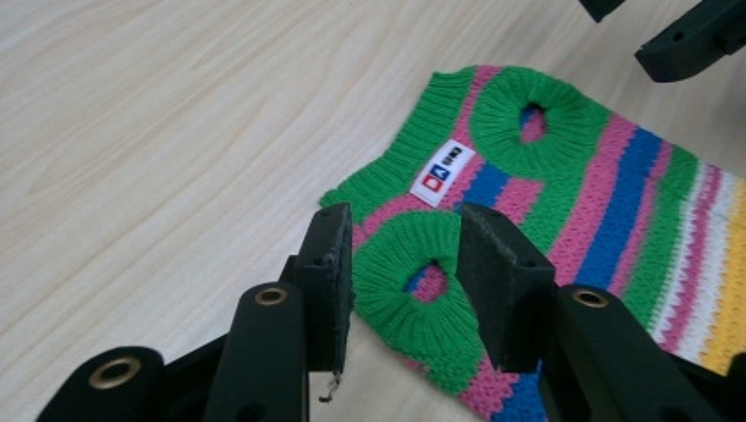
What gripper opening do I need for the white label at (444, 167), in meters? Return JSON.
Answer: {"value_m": 0.015}
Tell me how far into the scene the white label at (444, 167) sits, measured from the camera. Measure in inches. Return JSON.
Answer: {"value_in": 7.2}
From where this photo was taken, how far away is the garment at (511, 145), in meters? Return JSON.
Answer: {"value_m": 0.191}
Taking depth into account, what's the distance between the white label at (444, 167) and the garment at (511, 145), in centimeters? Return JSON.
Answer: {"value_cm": 3.8}
